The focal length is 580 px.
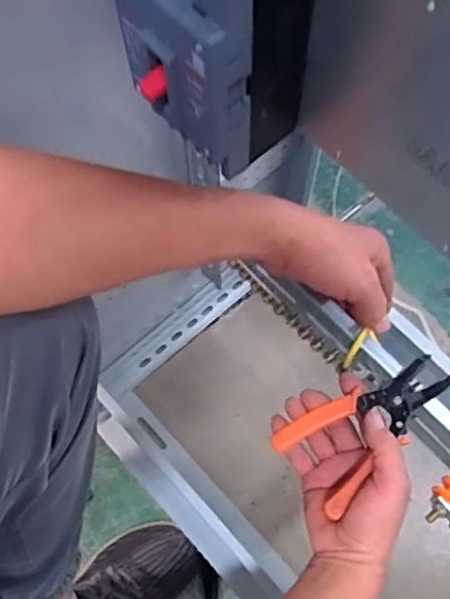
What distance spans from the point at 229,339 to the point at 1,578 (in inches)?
17.81

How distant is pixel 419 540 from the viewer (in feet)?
2.33

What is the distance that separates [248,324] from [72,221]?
0.54 m

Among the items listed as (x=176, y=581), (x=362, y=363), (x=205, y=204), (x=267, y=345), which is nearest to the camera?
(x=205, y=204)

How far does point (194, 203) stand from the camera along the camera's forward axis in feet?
1.24

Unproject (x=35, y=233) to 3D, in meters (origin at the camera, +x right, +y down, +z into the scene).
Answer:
(-0.099, -0.033, 0.306)

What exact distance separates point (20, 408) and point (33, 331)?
50 millimetres

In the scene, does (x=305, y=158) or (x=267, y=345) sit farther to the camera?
(x=267, y=345)

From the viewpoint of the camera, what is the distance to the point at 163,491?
1.931 ft

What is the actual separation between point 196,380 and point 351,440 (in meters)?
0.34

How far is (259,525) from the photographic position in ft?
2.40

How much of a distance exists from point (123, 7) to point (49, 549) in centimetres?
39.6

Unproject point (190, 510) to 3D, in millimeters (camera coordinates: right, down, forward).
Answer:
(-36, 222, 577)

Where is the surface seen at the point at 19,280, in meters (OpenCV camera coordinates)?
(-0.112, -0.009, 0.314)

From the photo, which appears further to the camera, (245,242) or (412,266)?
(412,266)

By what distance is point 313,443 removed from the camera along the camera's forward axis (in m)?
0.52

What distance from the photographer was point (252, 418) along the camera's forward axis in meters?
0.79

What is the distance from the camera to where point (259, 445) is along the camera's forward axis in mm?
771

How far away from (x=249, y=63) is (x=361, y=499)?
322 mm

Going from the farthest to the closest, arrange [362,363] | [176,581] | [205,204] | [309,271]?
1. [176,581]
2. [362,363]
3. [309,271]
4. [205,204]

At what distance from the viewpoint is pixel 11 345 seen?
0.34 metres

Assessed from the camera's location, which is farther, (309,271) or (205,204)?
(309,271)

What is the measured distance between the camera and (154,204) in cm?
35.8
